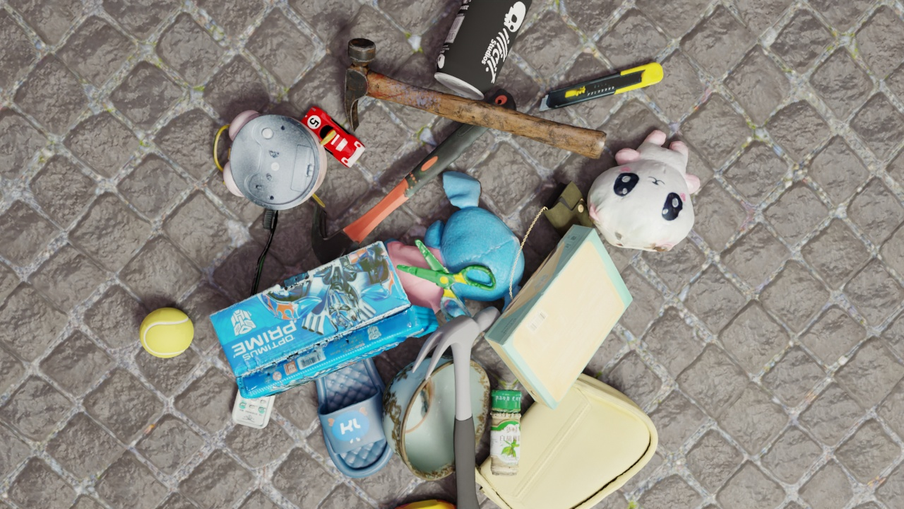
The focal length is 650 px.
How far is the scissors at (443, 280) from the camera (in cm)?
80.4
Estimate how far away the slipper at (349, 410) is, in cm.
87.4
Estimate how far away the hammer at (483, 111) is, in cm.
80.4
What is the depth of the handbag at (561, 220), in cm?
83.6
